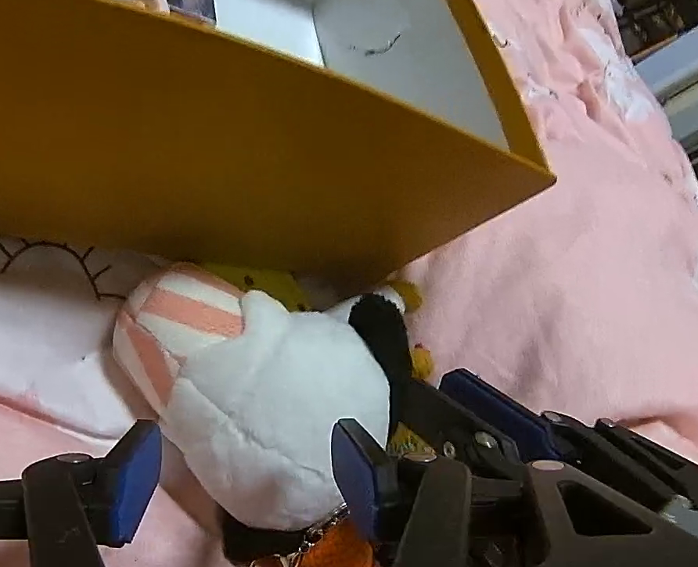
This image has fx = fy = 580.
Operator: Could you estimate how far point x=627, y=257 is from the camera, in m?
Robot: about 0.329 m
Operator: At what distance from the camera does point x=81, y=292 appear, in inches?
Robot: about 8.5 in
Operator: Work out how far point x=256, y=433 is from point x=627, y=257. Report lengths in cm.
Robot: about 25.8 cm
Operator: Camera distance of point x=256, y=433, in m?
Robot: about 0.180 m
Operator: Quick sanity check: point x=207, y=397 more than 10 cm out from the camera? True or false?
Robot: true
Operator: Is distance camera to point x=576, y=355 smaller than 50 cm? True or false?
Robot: true
